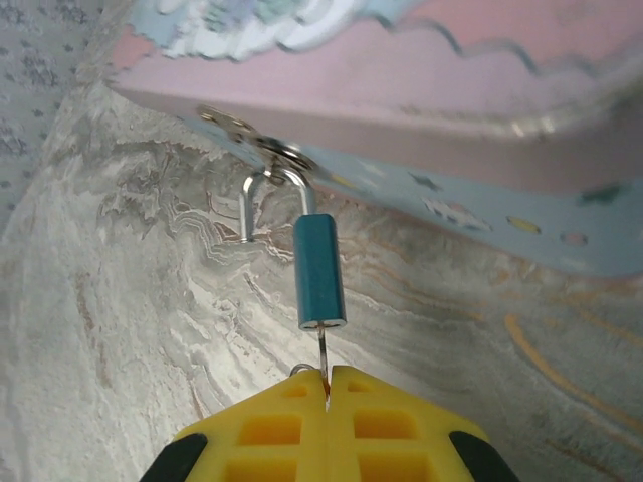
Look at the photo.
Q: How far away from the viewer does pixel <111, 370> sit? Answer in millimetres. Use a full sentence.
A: Pixel <111, 370> has a depth from the camera of 222 mm.
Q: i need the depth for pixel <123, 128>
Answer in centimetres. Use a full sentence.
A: The z-distance from the camera to pixel <123, 128> is 34.6 cm.
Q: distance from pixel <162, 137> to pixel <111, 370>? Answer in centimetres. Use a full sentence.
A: The Euclidean distance from pixel <162, 137> to pixel <111, 370> measures 16.2 cm.
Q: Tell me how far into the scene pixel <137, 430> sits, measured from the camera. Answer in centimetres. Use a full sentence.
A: The range from the camera to pixel <137, 430> is 18.8 cm.
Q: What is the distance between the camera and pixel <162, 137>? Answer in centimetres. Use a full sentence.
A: Seen from the camera, pixel <162, 137> lies at a depth of 28.5 cm.
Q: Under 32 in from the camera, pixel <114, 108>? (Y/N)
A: Y
